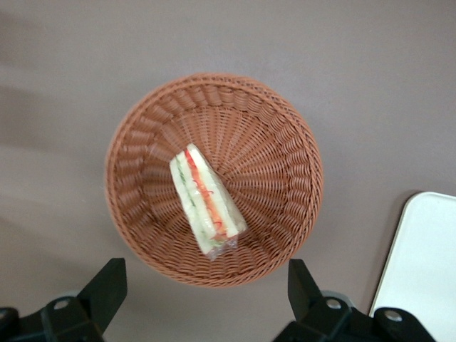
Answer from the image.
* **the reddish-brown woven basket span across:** 28.9 centimetres.
